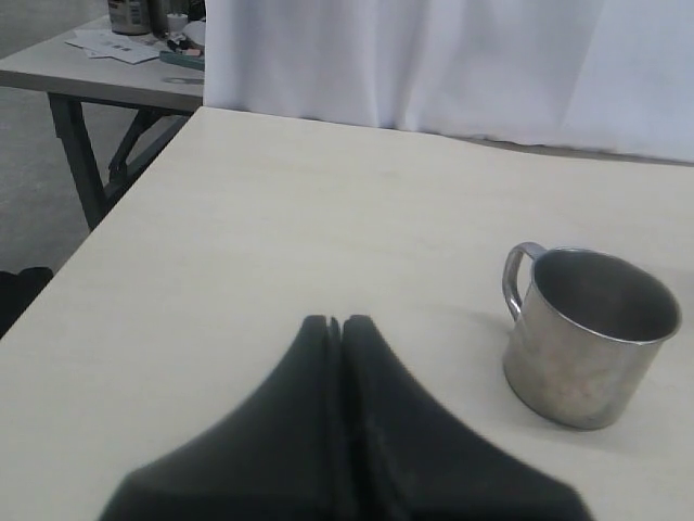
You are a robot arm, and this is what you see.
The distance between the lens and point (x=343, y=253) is 45.0 centimetres.
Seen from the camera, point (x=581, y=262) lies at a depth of 34.5 centimetres.
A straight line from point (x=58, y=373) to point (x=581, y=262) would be 33.2 centimetres long.
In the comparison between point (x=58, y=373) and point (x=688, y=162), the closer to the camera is point (x=58, y=373).
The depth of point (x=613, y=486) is 29.4 centimetres.
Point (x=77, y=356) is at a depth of 33.8 centimetres.
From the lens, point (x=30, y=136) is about 197.5 centimetres away.
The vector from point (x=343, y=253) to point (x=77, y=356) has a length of 21.0 centimetres.
